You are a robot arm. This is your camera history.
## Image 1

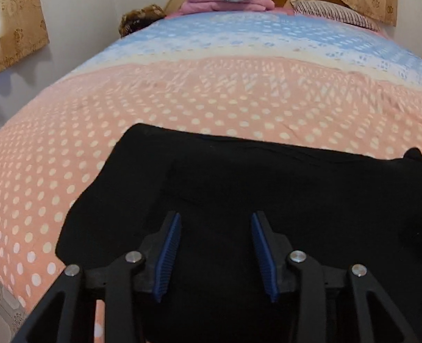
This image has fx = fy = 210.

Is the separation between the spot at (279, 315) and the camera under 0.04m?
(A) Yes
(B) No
B
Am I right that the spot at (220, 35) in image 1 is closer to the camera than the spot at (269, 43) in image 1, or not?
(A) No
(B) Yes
A
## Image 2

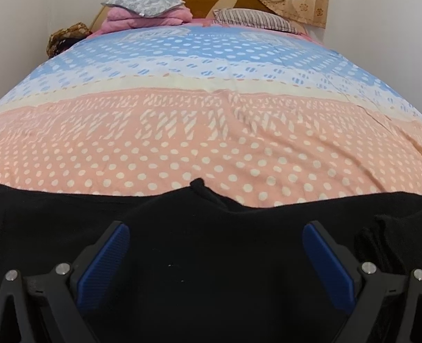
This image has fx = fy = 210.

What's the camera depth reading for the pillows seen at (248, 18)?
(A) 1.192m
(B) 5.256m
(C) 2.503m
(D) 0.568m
A
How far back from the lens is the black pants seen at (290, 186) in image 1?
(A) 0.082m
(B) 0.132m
B
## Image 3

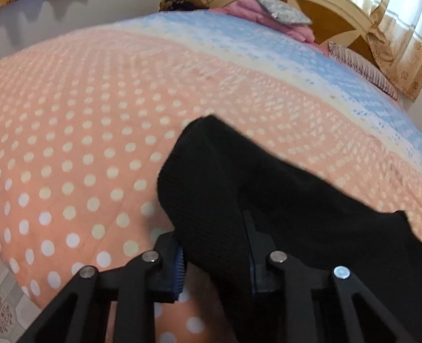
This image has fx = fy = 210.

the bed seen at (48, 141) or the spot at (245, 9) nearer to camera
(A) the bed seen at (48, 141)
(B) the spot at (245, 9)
A
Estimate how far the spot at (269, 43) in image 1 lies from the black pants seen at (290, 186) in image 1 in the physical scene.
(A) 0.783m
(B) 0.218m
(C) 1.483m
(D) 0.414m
D
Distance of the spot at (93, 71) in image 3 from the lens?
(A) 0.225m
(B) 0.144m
A
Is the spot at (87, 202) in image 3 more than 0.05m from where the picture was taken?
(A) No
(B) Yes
B
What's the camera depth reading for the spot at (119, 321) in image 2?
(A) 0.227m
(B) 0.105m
B
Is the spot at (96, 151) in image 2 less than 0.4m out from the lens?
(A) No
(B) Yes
B
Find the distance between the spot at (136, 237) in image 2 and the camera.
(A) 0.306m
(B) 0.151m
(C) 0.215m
B
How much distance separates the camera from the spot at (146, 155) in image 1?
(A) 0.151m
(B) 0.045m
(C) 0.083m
A
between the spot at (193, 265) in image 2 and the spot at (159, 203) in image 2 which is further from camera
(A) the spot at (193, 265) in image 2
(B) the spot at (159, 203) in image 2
B
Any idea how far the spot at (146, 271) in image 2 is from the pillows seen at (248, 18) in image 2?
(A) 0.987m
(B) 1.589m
B
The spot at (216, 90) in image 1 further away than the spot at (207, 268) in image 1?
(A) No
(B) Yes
B
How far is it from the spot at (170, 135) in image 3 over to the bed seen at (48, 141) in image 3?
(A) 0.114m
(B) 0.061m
A
